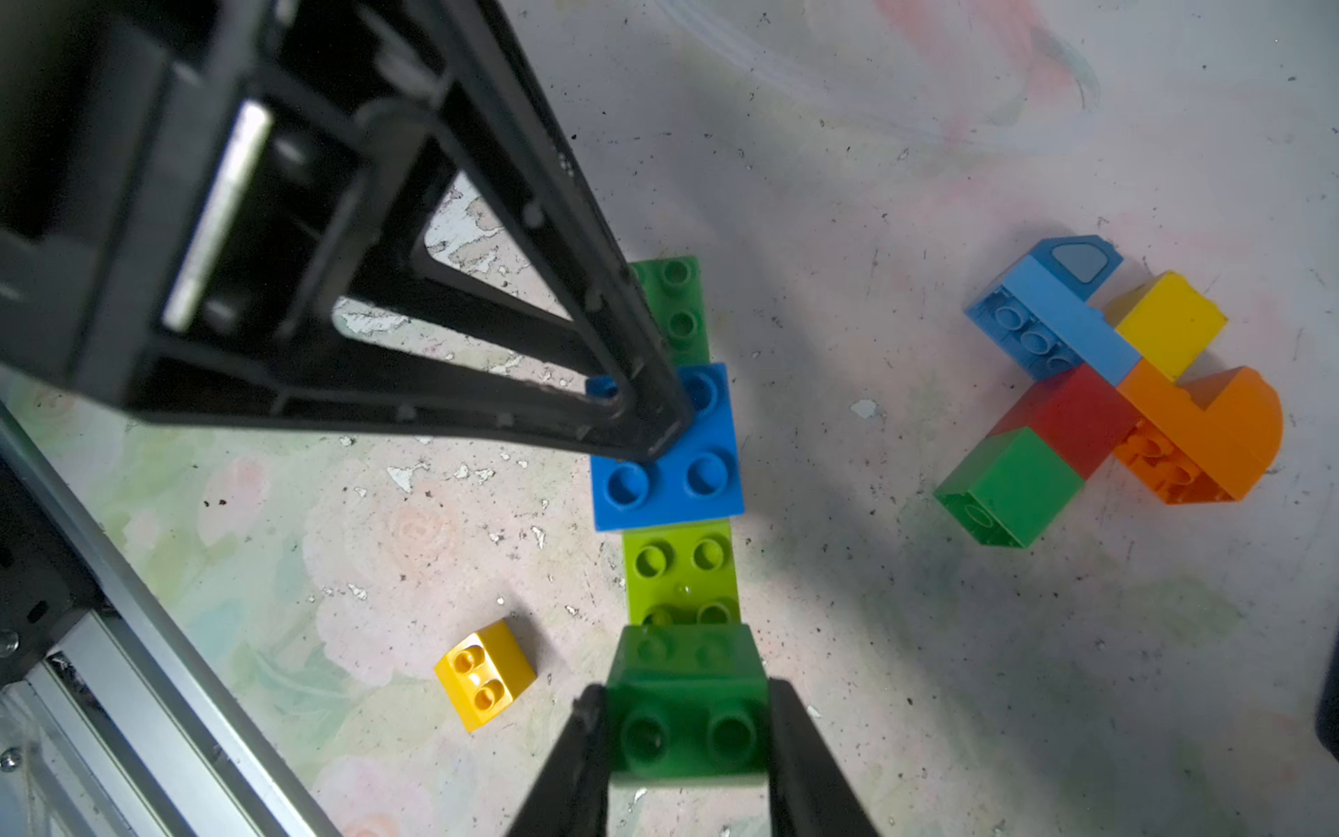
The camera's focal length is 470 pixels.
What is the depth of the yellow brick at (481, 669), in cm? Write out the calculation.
Physical size: about 3.2 cm
Opposite edges: (464, 639), (505, 709)
Size in the image = sqrt((505 - 464)^2 + (709 - 639)^2) = 81 px
Distance = focal length * physical size / size in the image = 470 * 3.2 / 81 = 18.6 cm
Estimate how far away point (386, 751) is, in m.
0.220
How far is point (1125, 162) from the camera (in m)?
0.261
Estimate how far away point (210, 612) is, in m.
0.233
